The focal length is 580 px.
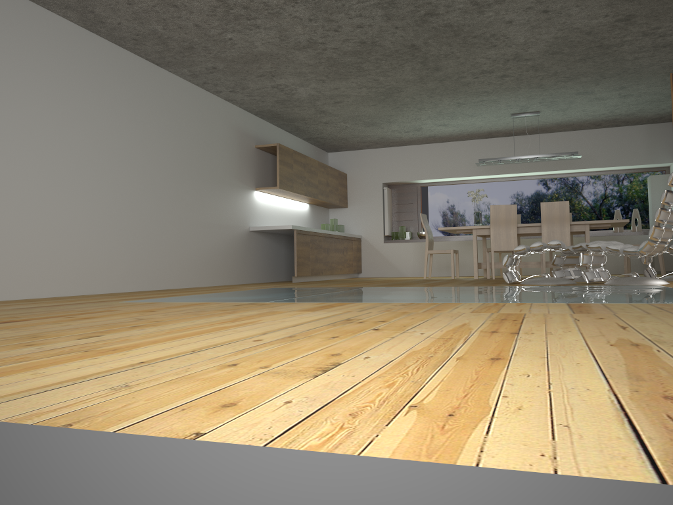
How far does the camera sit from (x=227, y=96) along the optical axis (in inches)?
299

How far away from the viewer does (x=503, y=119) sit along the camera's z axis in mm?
9046

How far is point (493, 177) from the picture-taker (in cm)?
1067

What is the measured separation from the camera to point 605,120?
30.4 ft

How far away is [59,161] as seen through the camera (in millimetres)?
5036

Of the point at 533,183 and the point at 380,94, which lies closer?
the point at 380,94

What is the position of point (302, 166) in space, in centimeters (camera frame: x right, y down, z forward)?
(-53, -109, 919)

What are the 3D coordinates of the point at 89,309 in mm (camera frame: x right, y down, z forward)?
(-1375, 414, 3246)

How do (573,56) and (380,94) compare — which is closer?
(573,56)

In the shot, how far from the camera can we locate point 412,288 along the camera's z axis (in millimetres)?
5362

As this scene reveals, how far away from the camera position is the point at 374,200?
11.1 m

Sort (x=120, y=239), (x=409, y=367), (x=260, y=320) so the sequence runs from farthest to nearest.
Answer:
(x=120, y=239) > (x=260, y=320) > (x=409, y=367)

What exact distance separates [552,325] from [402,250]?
892cm

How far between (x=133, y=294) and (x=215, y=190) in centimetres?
248

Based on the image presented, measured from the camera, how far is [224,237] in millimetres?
7595

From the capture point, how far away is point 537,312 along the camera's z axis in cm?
250

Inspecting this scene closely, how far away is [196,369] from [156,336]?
0.67 metres

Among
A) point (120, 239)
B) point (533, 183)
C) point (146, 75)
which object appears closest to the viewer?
point (120, 239)

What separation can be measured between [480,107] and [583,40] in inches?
97.9

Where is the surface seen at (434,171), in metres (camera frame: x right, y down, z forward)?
(1.79, -1.17, 10.71)

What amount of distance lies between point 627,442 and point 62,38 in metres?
5.58

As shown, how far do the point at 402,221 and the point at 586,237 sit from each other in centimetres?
401

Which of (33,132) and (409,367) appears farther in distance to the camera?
(33,132)
